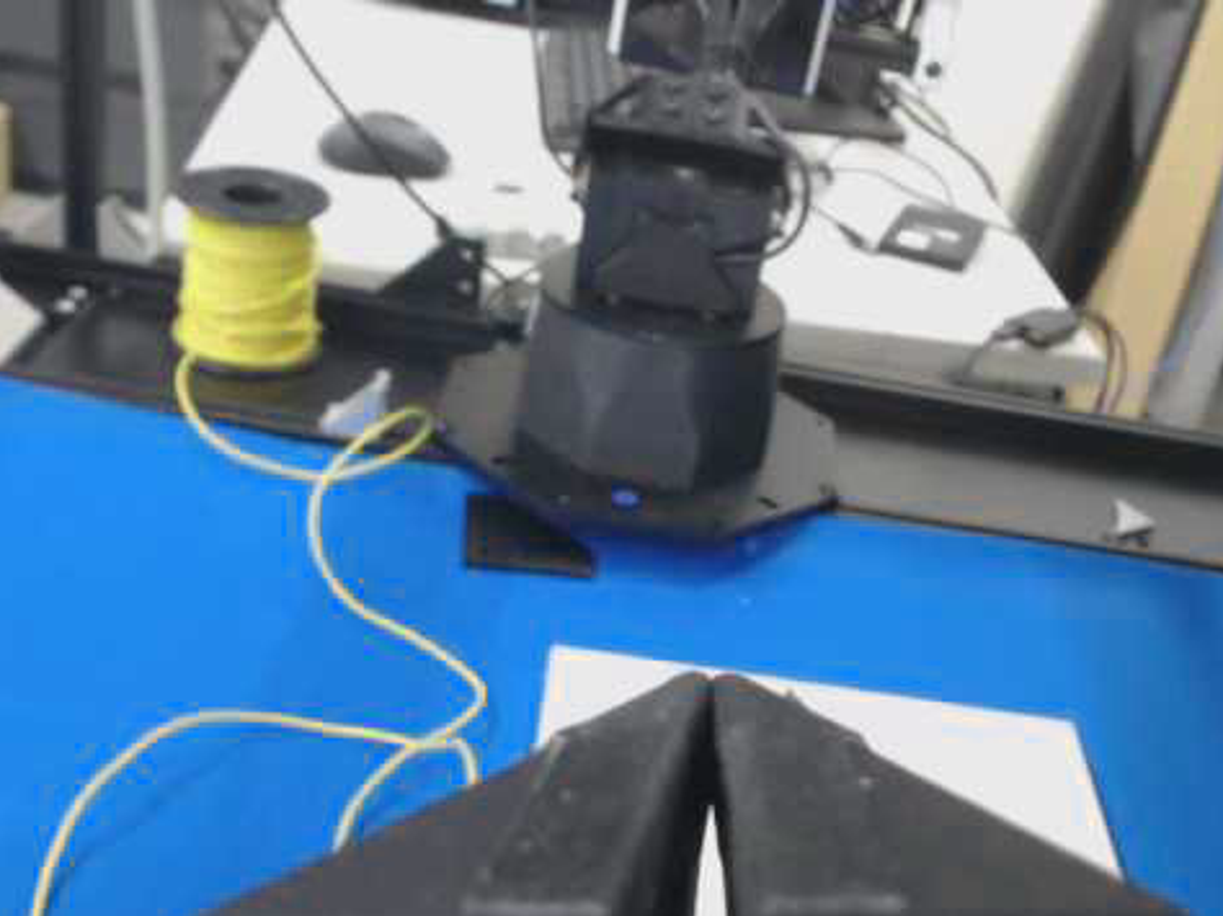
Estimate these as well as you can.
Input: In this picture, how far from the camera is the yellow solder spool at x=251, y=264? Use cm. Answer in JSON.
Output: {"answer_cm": 77.6}
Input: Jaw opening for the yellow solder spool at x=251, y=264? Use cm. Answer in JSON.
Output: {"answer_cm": 6.2}
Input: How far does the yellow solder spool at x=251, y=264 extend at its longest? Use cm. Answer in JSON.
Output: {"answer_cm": 10.0}
